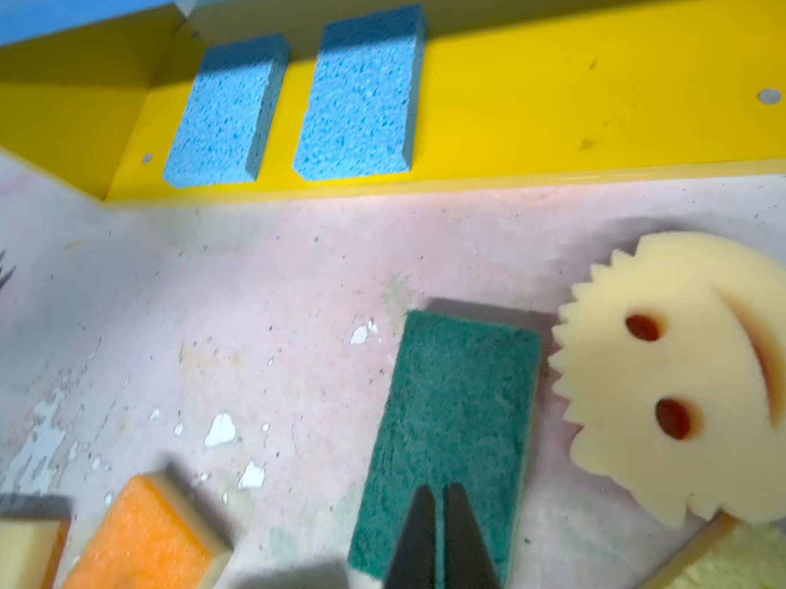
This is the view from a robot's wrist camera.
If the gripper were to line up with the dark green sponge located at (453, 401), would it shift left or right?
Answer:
right
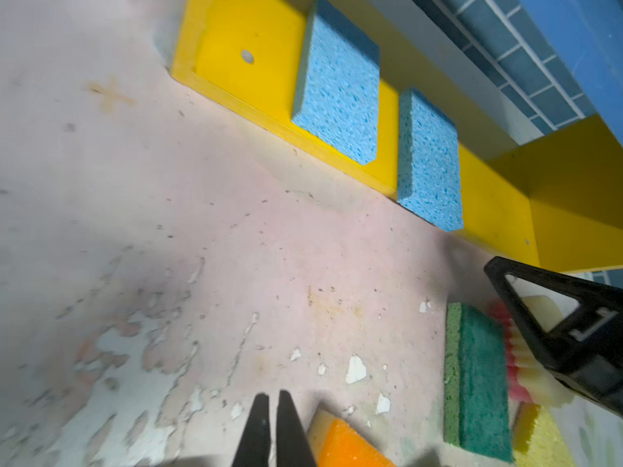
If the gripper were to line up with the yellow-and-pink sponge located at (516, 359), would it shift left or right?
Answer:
right
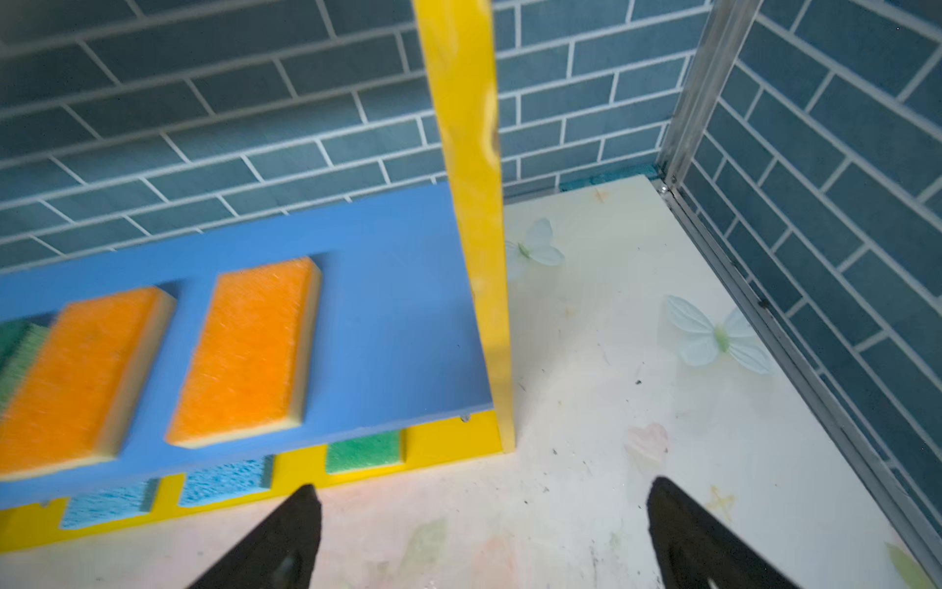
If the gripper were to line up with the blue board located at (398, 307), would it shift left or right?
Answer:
left
